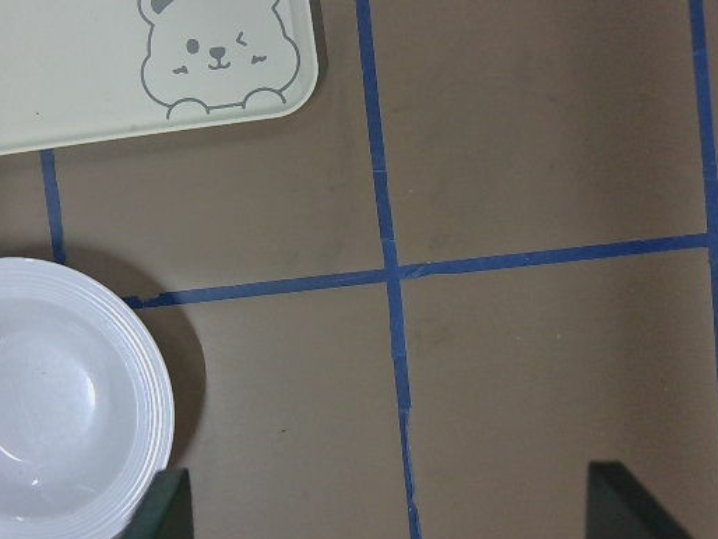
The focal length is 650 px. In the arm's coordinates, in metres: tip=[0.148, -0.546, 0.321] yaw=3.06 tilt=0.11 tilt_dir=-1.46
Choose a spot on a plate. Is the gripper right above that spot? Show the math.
Plate: pixel (31, 393)
Spot straight below the gripper: (364, 322)
Error right in the picture ≈ -0.253 m
Error up in the picture ≈ -0.048 m
Picture right, in the arm's axes = (cos(yaw), sin(yaw)) = (cos(3.06), sin(3.06)) = (-0.997, 0.082)
Picture up, in the arm's axes = (-sin(yaw), cos(yaw)) = (-0.082, -0.997)
Move = error right × picture right + error up × picture up = -0.253 × (-0.997, 0.082) + (-0.048) × (-0.082, -0.997) = (0.256, 0.027) m
Target = tip + move = (0.148, -0.546) + (0.256, 0.027) = (0.404, -0.519) m
Distance to move = √(0.256² + 0.027²) = 0.257 m
Lined up (within 0.02 m)? 0.257 ≥ 0.02, so no
